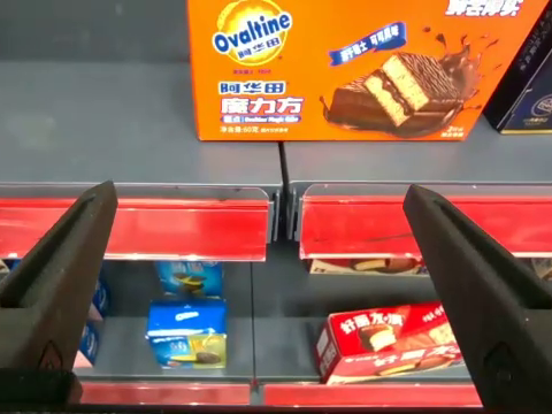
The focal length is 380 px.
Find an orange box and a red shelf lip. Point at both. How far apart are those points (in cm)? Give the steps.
Orange box: pixel (334, 69), depth ≈ 20.2 cm
Red shelf lip: pixel (167, 229), depth ≈ 22.0 cm
Difference across the image ≈ 12.7 cm
Depth difference = 22.0 - 20.2 = 1.8 cm
Total distance = √(difference across the image² + depth difference²) = √(12.7² + 1.8²) = 12.8 cm
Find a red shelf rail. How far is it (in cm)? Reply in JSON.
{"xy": [543, 224], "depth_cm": 22.0}
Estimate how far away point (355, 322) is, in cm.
47.3
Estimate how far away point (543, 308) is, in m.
0.079
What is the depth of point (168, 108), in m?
0.264
